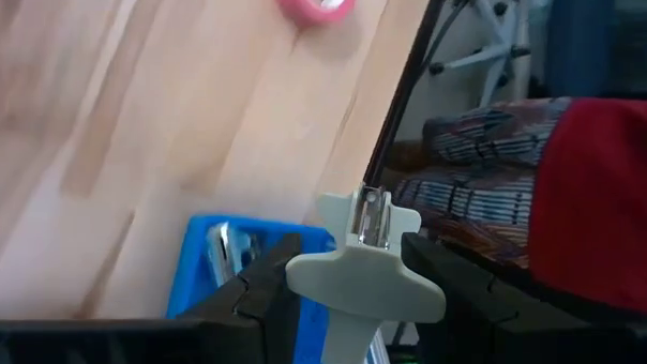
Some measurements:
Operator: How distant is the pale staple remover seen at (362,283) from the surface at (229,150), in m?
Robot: Around 0.202 meters
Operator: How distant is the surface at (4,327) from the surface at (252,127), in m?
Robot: Around 0.244 meters
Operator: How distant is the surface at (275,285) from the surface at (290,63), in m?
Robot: Around 0.243 meters
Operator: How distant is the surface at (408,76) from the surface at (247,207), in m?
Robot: Around 0.213 meters
